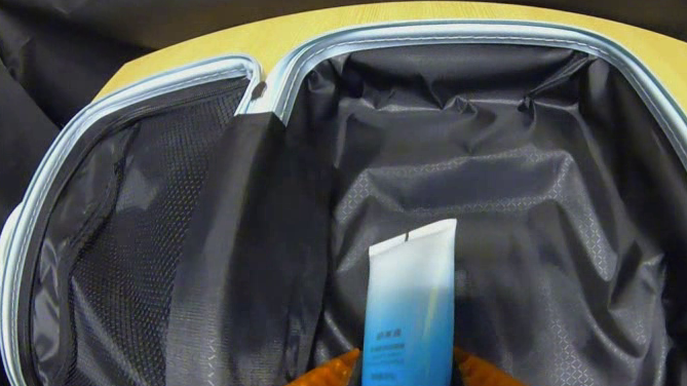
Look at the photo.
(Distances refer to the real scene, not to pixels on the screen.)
Measured point to point, pixel 368,354 and pixel 678,242 are 16.5 centimeters apart.
Along the camera's viewing axis, pixel 250,99 is 16.4 centimeters out.
In this image, the depth of pixel 468,342 is roughly 12.7 centimeters.
